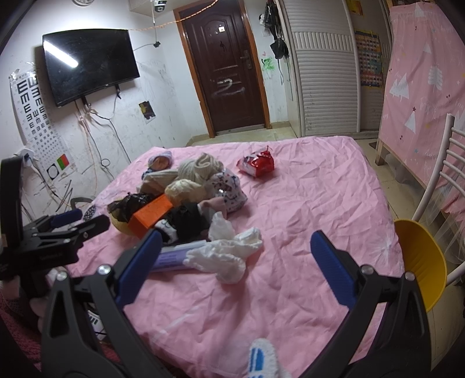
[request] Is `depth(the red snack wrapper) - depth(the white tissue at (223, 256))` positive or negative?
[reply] positive
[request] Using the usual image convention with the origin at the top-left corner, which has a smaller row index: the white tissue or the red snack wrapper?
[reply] the red snack wrapper
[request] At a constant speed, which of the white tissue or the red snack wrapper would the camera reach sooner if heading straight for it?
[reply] the white tissue
